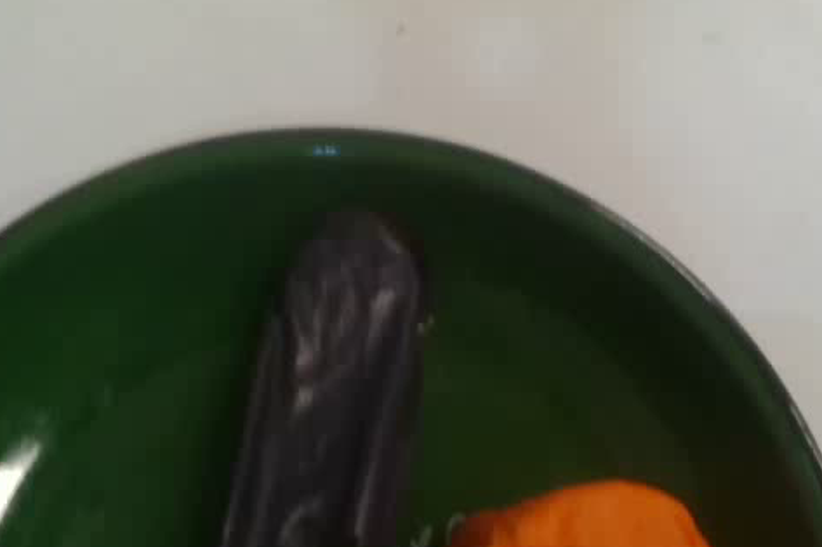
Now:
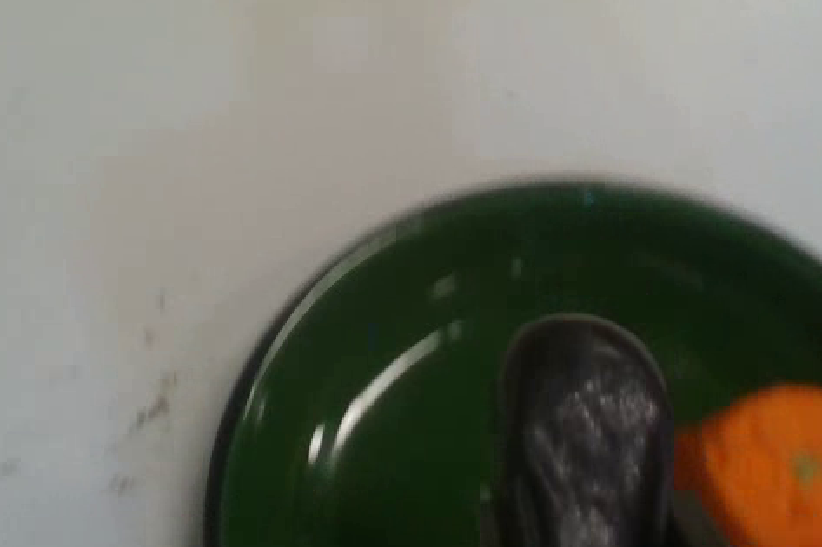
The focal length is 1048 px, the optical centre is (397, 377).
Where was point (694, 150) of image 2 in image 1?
[617, 155]
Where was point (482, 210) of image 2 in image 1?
[299, 167]
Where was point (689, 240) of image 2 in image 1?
[567, 262]
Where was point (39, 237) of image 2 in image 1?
out of view
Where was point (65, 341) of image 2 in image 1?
out of view
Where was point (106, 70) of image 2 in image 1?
out of view
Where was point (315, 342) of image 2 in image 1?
[36, 295]
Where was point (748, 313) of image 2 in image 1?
[627, 373]
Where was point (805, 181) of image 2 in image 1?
[749, 222]
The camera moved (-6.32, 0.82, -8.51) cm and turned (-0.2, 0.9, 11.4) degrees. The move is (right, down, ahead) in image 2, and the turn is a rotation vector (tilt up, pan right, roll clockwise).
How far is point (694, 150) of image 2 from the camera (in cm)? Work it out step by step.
Match in image 1: (617, 155)
Lens distortion: small
Corrected for the turn = (617, 155) rotated by (0.2, -0.9, -11.4) degrees = (552, 114)
Parallax in x = 552 - 694 = -142 px
Pixels from centre = 552 - 397 = 155 px
Depth = (focal length * move right - pixels from centre * move ahead) / parallax = (1048 * (-6.32) - 155 * (-8.51)) / (-142) = (-6623.36 - (-1319.05)) / (-142) = -5304.31 / (-142) = 37.4 cm
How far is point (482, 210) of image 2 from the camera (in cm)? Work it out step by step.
Match in image 1: (299, 167)
Lens distortion: small
Corrected for the turn = (299, 167) rotated by (0.2, -0.9, -11.4) degrees = (242, 188)
Parallax in x = 242 - 482 = -240 px
Pixels from centre = 242 - 397 = -155 px
Depth = (focal length * move right - pixels from centre * move ahead) / parallax = (1048 * (-6.32) - (-155) * (-8.51)) / (-240) = (-6623.36 - 1319.05) / (-240) = -7942.41 / (-240) = 33.1 cm
